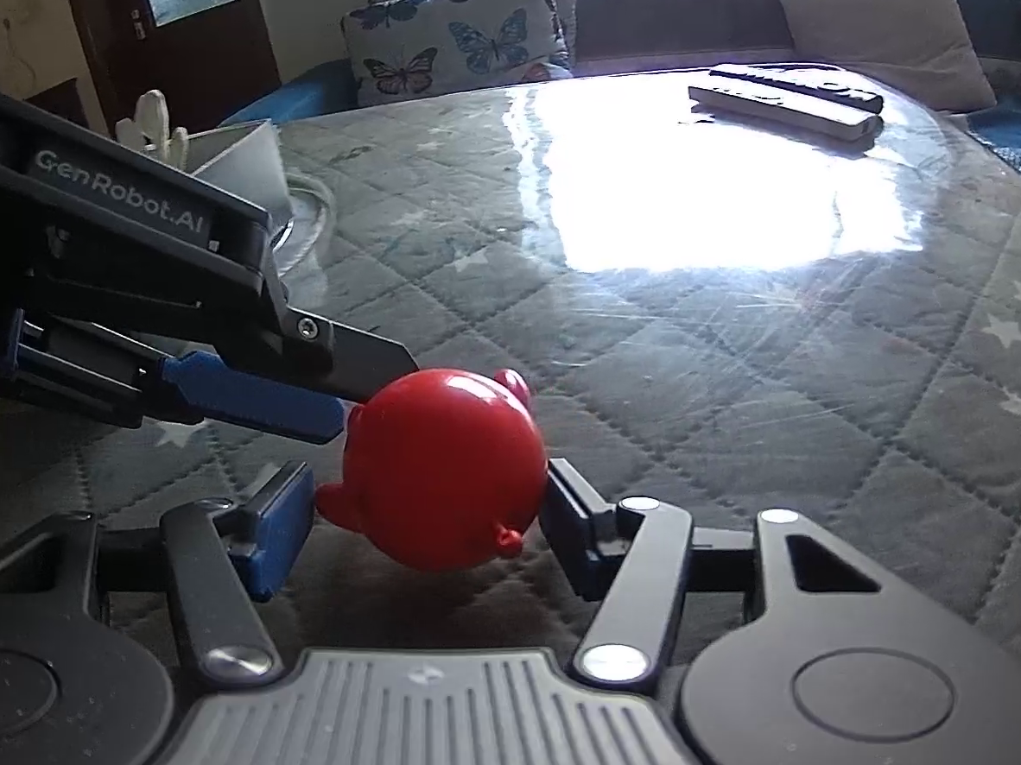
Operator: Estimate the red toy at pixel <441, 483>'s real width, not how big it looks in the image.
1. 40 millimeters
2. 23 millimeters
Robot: 1.
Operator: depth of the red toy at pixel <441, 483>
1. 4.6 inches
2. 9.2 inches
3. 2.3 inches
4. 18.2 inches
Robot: 1.
